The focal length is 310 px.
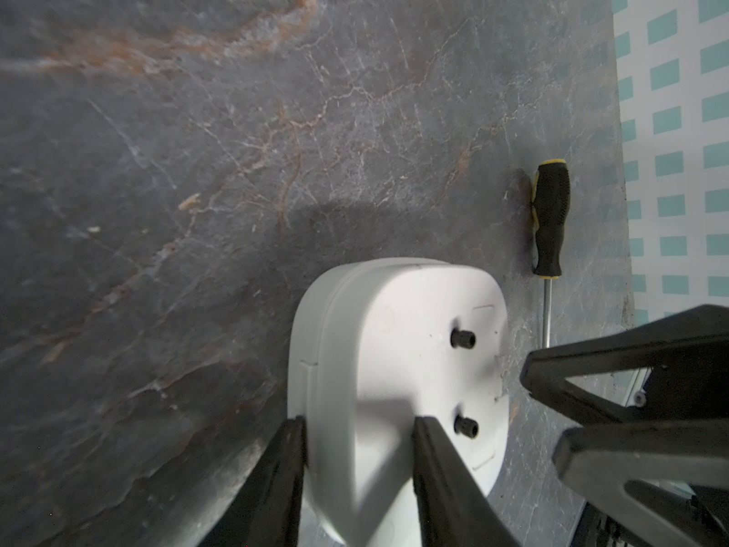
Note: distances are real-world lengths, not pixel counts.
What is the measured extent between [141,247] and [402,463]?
0.09m

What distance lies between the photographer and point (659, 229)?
491 mm

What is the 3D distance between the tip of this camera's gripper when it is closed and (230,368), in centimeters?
4.4

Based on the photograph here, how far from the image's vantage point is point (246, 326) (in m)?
0.10

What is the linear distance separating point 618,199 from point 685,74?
0.19 m

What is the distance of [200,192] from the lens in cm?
9.1

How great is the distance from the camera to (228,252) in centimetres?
9.7

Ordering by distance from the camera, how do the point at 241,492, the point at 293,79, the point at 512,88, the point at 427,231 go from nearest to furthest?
1. the point at 241,492
2. the point at 293,79
3. the point at 427,231
4. the point at 512,88

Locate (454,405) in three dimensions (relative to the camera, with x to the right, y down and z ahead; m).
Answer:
(0.031, 0.043, 0.110)

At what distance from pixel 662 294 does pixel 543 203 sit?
456 mm

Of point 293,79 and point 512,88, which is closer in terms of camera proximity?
point 293,79

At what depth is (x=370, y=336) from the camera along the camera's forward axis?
8.3 cm

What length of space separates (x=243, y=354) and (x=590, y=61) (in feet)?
1.50

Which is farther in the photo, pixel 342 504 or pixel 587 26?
pixel 587 26

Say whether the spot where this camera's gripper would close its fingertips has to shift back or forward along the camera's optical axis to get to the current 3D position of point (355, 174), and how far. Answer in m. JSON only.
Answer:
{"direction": "forward", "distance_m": 0.034}

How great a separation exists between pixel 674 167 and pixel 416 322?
0.59 m

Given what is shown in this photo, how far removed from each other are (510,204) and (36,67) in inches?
9.31

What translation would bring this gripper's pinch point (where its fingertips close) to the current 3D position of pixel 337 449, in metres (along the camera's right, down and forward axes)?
(-0.004, -0.005, -0.015)

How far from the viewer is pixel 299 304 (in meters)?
0.11

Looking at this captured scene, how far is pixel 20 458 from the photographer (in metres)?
0.07

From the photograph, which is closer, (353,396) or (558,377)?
(353,396)

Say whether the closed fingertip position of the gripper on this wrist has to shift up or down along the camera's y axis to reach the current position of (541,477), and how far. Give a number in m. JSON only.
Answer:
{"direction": "down", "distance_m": 0.106}

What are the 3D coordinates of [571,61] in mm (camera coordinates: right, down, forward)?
(205, -198, 307)

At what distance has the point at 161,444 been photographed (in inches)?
3.38

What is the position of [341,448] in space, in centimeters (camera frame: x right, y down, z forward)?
(-0.6, 4.3, 8.1)

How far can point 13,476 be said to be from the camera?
6.7 centimetres

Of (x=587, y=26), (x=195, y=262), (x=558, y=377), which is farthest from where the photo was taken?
(x=587, y=26)
